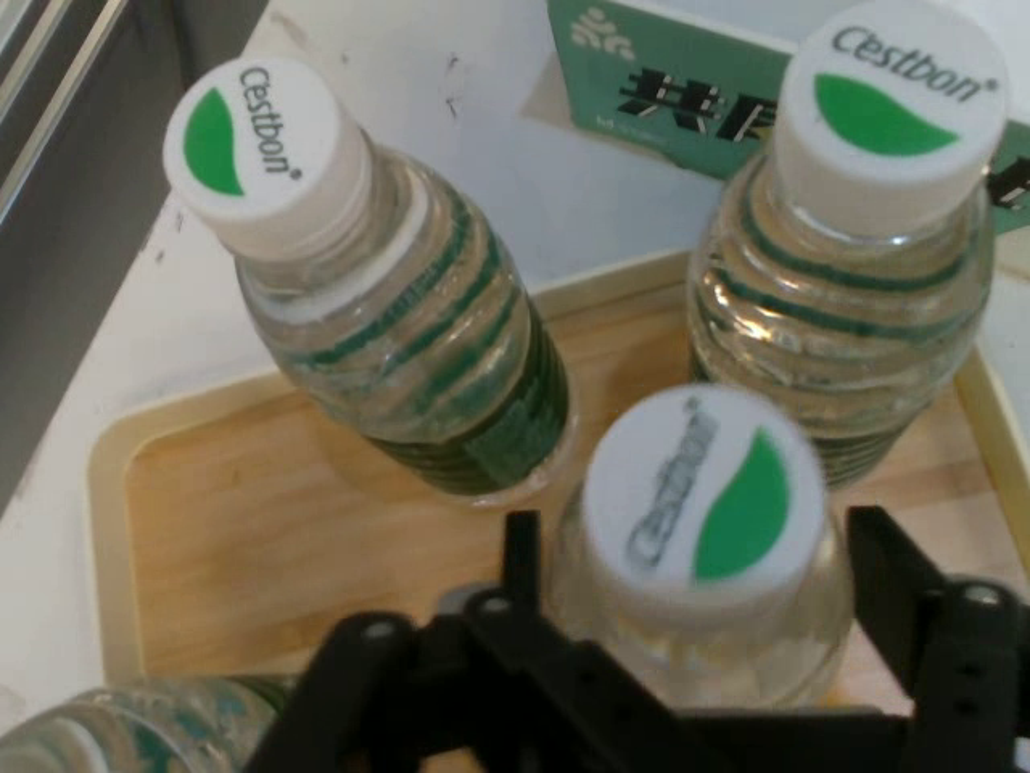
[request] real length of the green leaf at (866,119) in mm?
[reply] 18 millimetres
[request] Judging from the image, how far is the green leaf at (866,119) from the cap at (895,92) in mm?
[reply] 6 millimetres
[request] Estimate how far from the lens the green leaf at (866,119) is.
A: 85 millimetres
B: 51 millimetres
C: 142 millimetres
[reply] C
